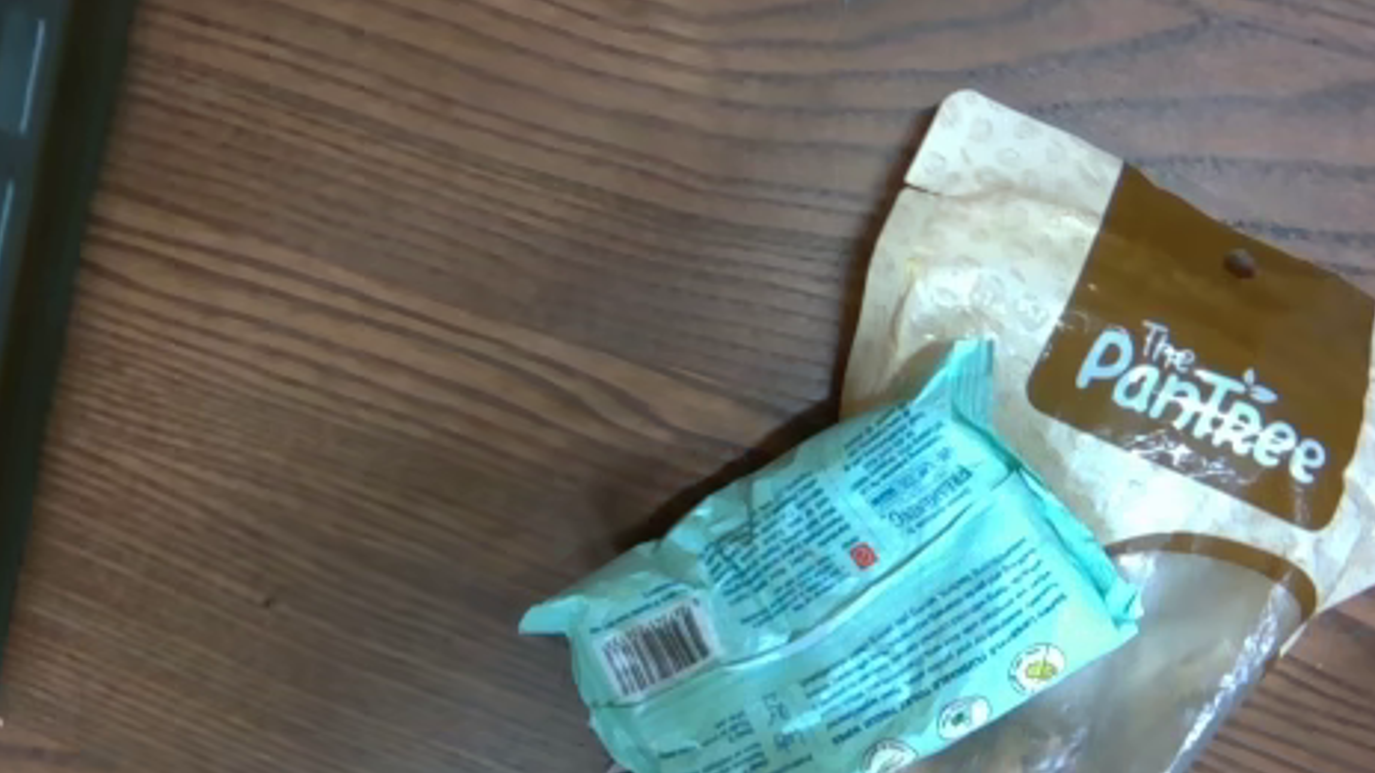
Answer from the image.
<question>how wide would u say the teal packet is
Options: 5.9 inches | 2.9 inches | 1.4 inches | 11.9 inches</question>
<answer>2.9 inches</answer>
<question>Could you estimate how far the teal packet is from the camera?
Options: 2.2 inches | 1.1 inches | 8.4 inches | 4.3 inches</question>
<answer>8.4 inches</answer>
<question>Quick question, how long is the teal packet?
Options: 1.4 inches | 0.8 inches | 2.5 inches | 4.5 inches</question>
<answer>4.5 inches</answer>
